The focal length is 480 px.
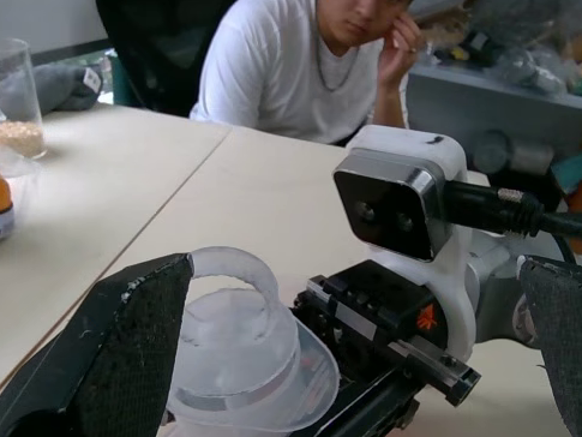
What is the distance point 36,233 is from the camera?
43.6 cm

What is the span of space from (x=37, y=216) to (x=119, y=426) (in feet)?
1.48

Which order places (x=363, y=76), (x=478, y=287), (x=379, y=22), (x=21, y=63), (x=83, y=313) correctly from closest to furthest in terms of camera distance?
(x=83, y=313)
(x=478, y=287)
(x=21, y=63)
(x=379, y=22)
(x=363, y=76)

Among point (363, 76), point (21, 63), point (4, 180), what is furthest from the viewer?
point (363, 76)

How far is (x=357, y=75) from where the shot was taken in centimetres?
103.9

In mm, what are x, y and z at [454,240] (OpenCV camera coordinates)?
(68, 9, 194)

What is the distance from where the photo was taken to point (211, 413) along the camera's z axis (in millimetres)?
136

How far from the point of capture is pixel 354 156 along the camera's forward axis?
187mm

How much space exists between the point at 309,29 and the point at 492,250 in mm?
796

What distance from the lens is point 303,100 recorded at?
100.0cm

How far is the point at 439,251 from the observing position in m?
0.20

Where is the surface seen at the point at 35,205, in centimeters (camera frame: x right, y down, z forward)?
(-25.1, -1.2, 47.3)

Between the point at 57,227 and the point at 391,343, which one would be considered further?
the point at 57,227

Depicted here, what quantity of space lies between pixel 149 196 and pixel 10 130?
0.18 meters

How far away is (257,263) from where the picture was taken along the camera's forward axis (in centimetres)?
14.8

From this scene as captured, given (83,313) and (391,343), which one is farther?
(391,343)

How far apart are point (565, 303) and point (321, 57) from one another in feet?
3.14

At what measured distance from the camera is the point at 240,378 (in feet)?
0.45

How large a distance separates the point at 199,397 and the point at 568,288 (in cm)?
10.1

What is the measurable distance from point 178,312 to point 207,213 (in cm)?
41.6

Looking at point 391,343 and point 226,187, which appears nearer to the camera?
point 391,343

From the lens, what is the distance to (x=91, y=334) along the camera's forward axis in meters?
0.07

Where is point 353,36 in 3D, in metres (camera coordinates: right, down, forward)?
(0.118, -0.343, 0.898)
